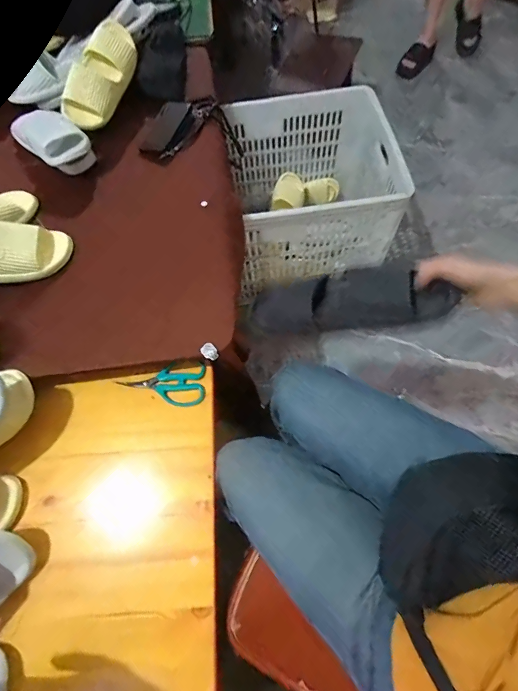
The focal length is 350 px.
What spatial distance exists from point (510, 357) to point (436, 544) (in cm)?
97.6

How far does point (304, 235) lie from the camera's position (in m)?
0.978

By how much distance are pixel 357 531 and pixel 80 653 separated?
0.408 meters

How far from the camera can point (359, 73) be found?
5.495ft

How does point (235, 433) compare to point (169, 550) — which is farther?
point (235, 433)

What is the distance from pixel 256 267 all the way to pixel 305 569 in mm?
829

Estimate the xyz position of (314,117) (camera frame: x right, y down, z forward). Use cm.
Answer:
(18.3, -75.0, 115.4)

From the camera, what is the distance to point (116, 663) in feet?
1.564

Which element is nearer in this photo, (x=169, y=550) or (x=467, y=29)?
(x=169, y=550)

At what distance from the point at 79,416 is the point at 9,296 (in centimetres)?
27.9

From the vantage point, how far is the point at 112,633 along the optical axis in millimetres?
473

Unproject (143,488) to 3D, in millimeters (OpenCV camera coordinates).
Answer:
(-183, 226, 556)

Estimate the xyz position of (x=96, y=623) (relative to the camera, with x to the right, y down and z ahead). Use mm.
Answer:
(-225, 383, 483)

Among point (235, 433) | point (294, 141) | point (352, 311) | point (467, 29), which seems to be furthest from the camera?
point (467, 29)

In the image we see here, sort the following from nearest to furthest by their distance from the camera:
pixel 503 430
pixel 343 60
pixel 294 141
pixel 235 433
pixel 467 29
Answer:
pixel 235 433, pixel 503 430, pixel 294 141, pixel 343 60, pixel 467 29

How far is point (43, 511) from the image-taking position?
1.819 ft

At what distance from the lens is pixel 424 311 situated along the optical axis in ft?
1.397

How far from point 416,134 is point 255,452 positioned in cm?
161.1

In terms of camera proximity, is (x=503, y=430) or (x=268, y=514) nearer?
(x=268, y=514)

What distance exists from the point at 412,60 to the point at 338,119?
1.044 meters

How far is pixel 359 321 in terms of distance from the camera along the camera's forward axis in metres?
0.471

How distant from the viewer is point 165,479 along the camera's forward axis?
1.838 feet

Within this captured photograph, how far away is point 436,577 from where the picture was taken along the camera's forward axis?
0.378 meters
